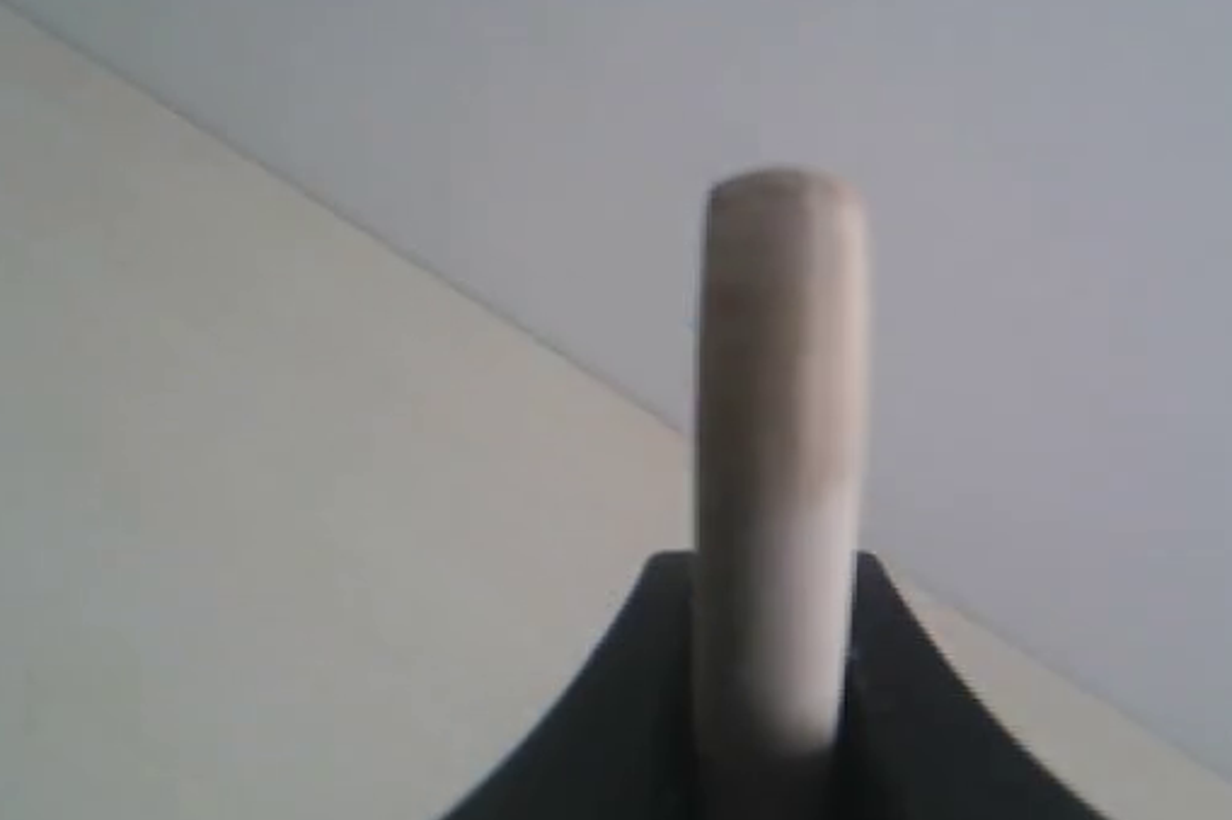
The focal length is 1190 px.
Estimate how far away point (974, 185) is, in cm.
51.7
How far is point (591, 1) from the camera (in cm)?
51.0
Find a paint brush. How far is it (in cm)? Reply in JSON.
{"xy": [783, 383], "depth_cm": 7.4}
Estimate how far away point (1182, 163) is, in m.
0.493
